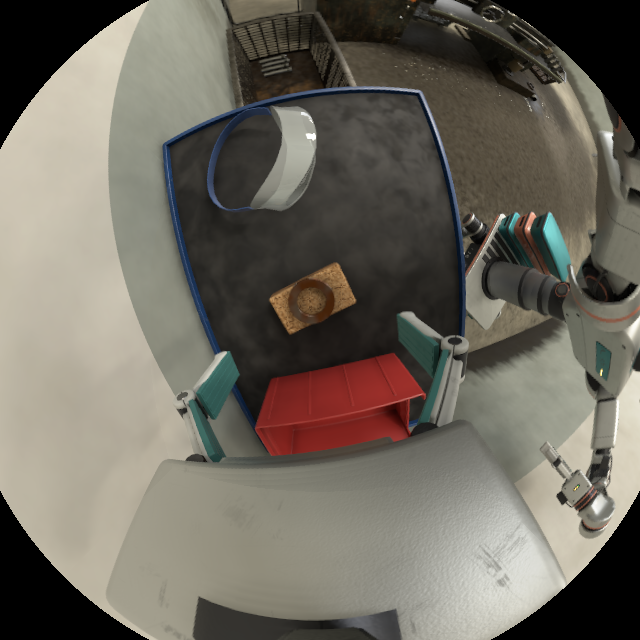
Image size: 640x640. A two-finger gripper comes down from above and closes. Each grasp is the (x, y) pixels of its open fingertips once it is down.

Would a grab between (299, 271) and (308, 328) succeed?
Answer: Yes

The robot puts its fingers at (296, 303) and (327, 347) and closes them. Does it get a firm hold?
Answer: No

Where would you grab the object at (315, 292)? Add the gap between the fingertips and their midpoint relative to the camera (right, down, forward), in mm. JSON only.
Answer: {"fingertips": [[299, 270], [318, 324]], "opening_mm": 88, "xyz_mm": [-16, -32, 324]}

